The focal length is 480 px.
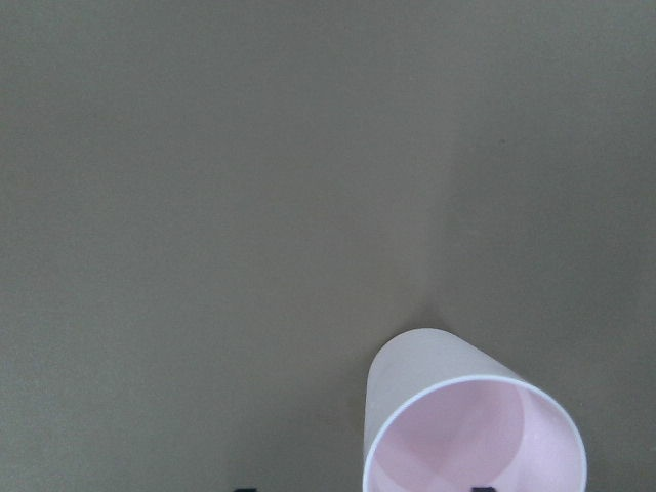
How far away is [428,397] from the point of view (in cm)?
23.9

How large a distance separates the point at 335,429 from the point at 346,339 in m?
0.049

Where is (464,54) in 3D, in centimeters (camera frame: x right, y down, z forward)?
(6.3, -9.0, 22.2)

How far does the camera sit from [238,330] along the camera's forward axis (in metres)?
0.239

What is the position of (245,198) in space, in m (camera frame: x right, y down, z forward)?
(-0.040, -0.024, 0.230)

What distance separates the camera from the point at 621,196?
23.2 cm

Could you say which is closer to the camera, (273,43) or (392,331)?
(273,43)

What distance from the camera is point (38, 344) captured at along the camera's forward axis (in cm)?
23.9

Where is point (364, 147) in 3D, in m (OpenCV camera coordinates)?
(0.017, -0.048, 0.227)

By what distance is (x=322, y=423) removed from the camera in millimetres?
246

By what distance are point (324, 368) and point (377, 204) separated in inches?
3.43

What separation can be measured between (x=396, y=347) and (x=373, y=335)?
0.020 metres

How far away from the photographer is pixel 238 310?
0.237 metres

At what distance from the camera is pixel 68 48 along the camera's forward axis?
8.62 inches

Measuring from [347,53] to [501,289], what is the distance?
13.6cm

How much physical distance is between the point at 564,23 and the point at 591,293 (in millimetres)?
131

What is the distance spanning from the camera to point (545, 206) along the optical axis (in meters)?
0.232

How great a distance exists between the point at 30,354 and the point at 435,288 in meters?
0.206

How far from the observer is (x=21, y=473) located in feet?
0.814

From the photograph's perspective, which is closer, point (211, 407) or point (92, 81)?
point (92, 81)
